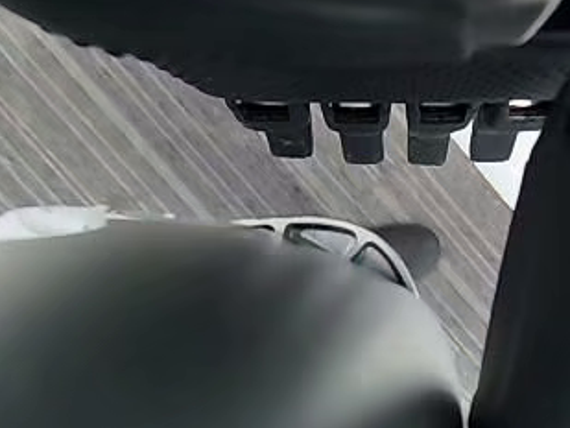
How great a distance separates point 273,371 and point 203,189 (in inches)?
22.54

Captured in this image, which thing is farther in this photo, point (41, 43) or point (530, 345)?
point (41, 43)

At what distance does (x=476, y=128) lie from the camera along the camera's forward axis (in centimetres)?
11.4

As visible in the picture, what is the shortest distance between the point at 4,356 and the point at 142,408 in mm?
21

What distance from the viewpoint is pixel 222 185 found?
0.640 m

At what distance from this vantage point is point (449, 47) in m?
0.058

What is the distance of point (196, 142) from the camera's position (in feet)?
2.115

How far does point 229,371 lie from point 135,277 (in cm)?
3.2

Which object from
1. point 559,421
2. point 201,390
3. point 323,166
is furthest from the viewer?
point 323,166

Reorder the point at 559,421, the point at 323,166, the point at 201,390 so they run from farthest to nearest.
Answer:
the point at 323,166 → the point at 201,390 → the point at 559,421

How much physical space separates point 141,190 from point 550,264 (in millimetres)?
626

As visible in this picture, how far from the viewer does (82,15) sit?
0.063 metres

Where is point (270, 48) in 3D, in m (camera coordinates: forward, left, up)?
(0.067, 0.001, 0.019)

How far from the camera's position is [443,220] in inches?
24.03

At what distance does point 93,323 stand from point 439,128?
0.239 feet

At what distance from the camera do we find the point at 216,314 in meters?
0.093

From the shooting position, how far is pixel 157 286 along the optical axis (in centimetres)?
10.0

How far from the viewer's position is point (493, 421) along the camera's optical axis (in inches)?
2.52

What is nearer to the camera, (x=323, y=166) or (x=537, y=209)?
(x=537, y=209)

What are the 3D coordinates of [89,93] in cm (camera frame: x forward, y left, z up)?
(66.1, 20.6, 12.9)

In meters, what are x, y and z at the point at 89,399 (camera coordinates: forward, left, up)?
(0.071, 0.023, -0.023)

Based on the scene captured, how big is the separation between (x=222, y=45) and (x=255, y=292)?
48 millimetres

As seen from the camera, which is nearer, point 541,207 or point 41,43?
point 541,207
